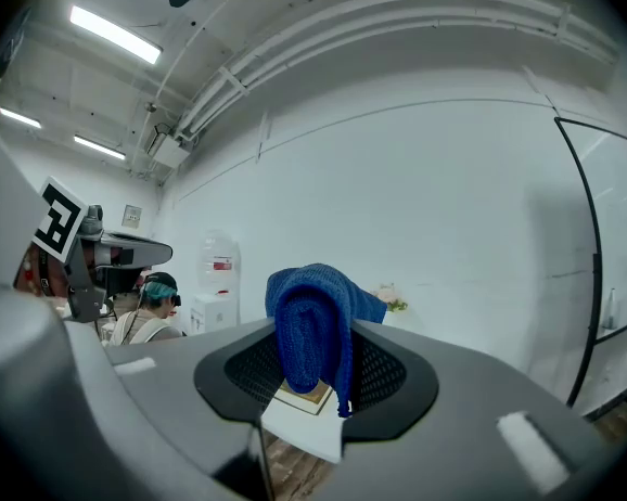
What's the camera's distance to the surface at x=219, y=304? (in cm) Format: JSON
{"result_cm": 109.8}
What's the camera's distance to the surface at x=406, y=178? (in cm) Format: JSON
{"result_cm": 74.2}
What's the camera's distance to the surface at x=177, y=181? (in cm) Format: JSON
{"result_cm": 285.8}
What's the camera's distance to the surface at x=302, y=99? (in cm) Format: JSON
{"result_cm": 125.0}
